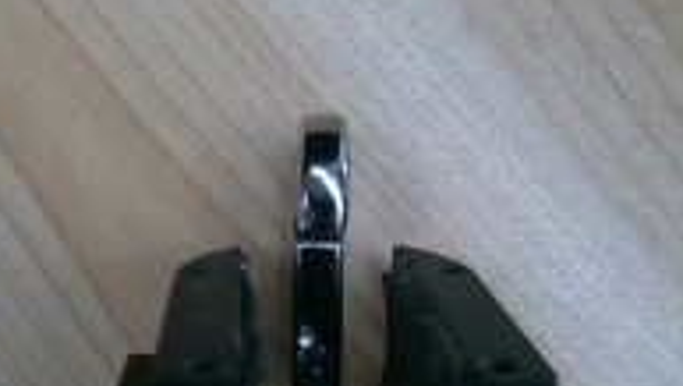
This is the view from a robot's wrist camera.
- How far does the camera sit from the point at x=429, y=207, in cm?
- About 11.5 cm.
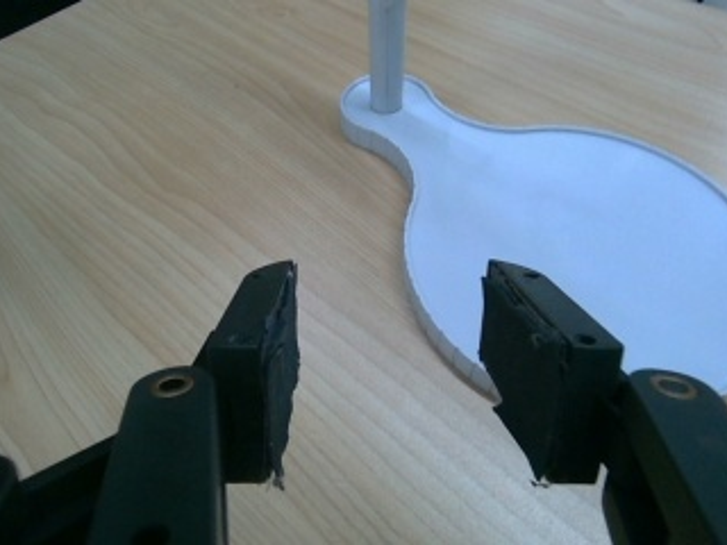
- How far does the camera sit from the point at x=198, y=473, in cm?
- About 5.5 cm.
